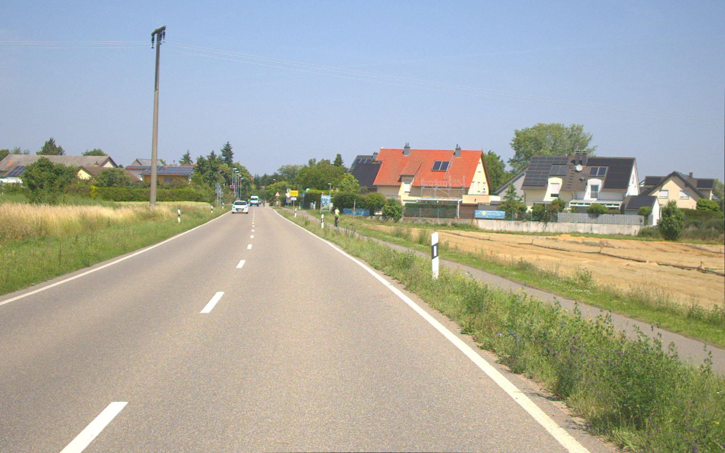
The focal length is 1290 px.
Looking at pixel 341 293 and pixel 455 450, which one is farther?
pixel 341 293

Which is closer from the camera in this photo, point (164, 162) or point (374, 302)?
point (374, 302)

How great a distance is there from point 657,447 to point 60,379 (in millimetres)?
5372

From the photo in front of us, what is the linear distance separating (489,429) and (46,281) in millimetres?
15298

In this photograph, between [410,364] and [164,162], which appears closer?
[410,364]

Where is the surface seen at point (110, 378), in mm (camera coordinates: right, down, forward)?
(-2148, 1333, 11117)

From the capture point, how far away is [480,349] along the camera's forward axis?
13660 millimetres

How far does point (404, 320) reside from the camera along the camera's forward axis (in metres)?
17.0

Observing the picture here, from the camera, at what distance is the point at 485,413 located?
9424mm

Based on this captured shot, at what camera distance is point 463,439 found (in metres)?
8.42

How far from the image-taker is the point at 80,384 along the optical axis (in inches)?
421

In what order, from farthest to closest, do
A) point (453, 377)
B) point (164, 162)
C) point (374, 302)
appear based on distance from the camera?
point (164, 162) → point (374, 302) → point (453, 377)

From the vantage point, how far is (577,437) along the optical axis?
8.58 m

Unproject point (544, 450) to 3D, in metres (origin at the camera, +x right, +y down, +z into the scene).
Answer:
(1.15, 1.42, 8.06)

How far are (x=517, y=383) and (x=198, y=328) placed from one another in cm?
540

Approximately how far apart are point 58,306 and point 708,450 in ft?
44.4

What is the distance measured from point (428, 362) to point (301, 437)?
4.26m

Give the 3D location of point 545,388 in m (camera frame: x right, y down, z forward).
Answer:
(1.57, 1.40, 10.97)

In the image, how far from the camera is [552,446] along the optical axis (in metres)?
8.22

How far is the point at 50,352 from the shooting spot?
12746 millimetres

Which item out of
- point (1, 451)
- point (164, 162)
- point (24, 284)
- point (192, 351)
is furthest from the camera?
point (164, 162)

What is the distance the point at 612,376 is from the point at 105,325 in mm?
7387

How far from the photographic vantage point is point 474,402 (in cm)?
997
